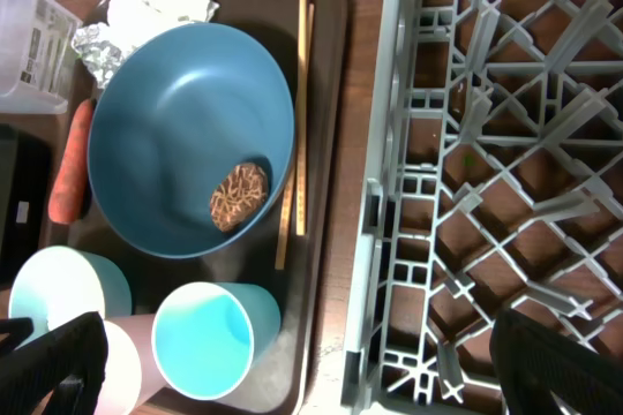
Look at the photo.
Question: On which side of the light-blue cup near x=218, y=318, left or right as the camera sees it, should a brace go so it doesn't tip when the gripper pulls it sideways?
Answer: right

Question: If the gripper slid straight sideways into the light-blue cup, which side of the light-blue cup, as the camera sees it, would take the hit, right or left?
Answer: right

